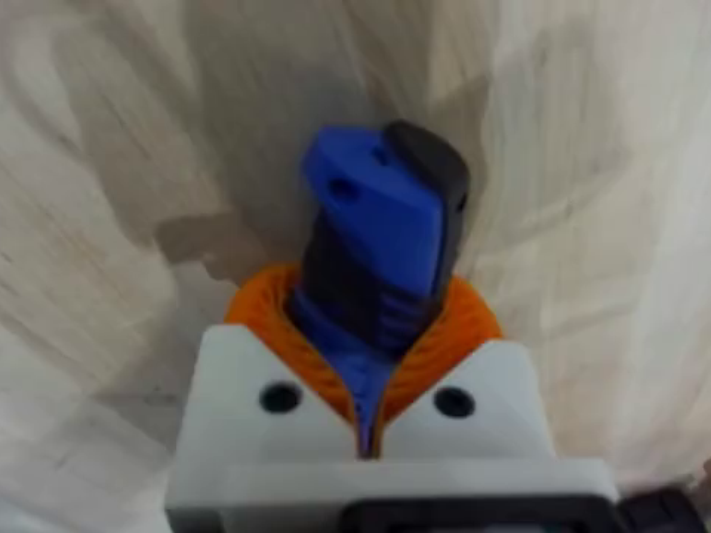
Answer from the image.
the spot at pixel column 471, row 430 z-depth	0.13 m.
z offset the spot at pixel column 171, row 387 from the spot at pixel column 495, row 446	0.10 m.
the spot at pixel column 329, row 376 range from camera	0.15 m.
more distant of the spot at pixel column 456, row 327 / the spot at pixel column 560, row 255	The spot at pixel column 560, row 255.
